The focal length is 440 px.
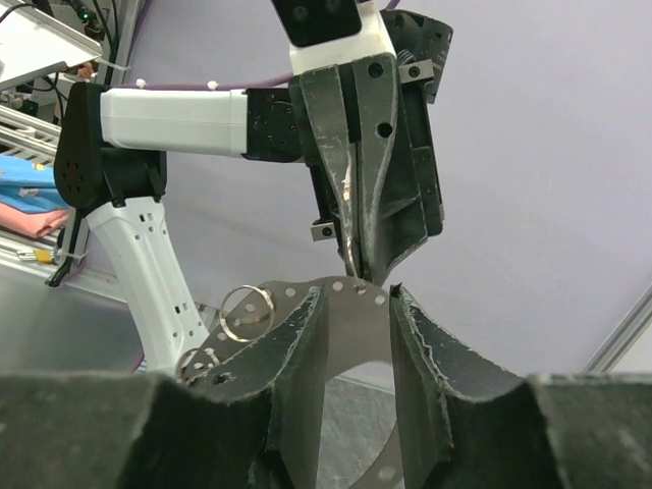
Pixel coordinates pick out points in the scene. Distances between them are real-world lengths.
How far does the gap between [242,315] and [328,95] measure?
0.387 ft

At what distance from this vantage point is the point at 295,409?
76 mm

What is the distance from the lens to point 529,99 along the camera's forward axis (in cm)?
66.4

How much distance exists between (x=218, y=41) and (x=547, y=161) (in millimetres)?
544

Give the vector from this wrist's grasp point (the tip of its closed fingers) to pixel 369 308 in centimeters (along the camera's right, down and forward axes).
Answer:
(0.5, 0.7, 1.9)

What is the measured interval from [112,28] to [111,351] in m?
0.443

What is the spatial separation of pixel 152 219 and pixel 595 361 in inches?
34.86

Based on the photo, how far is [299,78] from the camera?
23.9 cm

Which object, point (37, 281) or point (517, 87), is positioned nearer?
point (517, 87)

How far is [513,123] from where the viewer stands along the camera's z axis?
68.0 cm

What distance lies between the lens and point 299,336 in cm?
9.7

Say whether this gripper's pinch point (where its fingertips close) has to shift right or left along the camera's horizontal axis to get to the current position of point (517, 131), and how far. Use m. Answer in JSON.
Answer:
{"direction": "right", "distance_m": 0.297}

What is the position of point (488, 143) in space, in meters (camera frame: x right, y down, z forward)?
(0.264, -0.164, 0.693)

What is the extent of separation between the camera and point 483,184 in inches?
28.48

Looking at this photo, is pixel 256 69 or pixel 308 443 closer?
pixel 308 443

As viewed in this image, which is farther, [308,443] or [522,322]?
[522,322]

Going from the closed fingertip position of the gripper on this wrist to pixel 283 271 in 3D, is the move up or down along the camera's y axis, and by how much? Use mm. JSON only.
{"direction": "down", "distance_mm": 31}

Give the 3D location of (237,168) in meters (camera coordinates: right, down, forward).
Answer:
(-0.138, -0.120, 0.714)

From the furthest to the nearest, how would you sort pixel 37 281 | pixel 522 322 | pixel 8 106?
pixel 8 106
pixel 522 322
pixel 37 281

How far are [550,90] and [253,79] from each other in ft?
1.491

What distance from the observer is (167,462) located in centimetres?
3.6

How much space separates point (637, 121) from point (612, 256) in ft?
0.813

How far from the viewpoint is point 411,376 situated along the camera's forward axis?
0.277 feet

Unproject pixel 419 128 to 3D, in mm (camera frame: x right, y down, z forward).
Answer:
(53, -65, 245)

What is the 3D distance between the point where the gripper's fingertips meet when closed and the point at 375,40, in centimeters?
15.1

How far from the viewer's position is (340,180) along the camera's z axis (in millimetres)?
206

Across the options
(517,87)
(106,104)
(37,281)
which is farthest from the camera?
(37,281)
